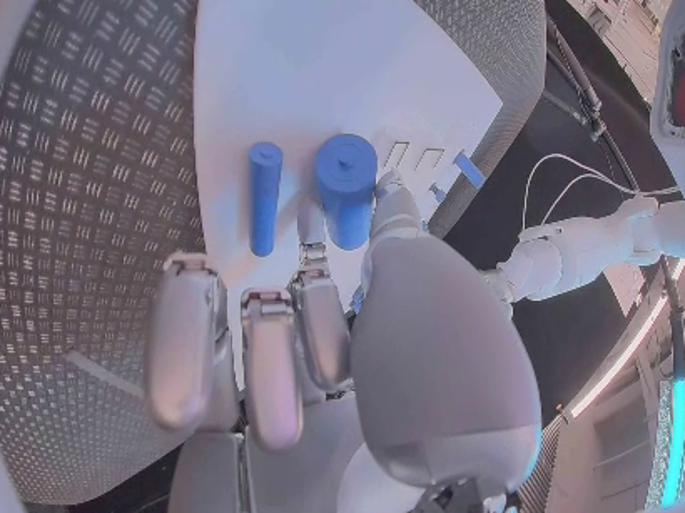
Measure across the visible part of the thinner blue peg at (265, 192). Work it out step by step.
Real size ~ 5.0 cm
Endpoints: (265, 142), (265, 256)
Apparent size = 256 - 142 = 114 px
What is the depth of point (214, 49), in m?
0.051
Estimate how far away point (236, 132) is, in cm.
7.7
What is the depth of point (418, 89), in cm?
13.5
